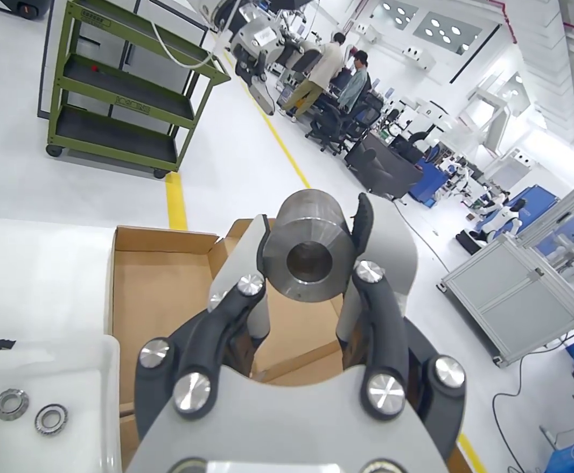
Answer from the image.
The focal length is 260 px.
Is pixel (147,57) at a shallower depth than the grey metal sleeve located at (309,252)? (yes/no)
no

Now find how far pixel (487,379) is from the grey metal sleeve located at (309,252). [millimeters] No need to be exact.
2606 mm

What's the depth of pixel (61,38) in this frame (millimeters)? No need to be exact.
Pixel (61,38) sits about 932 mm away.

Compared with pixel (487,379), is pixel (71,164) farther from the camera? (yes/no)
no

